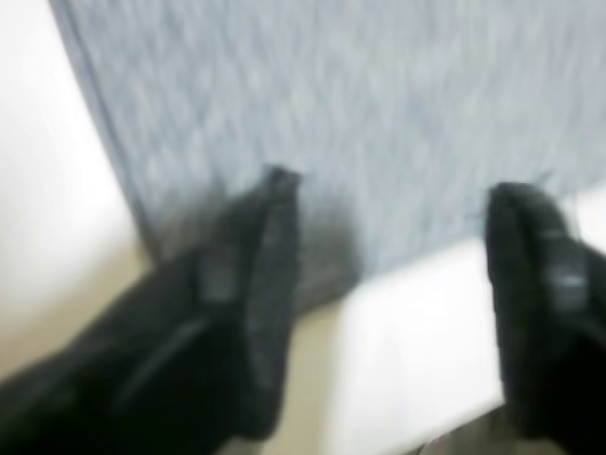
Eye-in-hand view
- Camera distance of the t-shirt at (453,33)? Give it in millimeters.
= 173
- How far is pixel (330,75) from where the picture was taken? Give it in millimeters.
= 168
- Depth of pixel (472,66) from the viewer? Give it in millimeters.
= 174
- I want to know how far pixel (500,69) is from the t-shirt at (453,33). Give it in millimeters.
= 18
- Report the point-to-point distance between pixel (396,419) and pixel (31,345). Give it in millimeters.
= 106
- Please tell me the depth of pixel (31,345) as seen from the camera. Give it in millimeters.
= 164
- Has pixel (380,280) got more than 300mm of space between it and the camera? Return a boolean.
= false
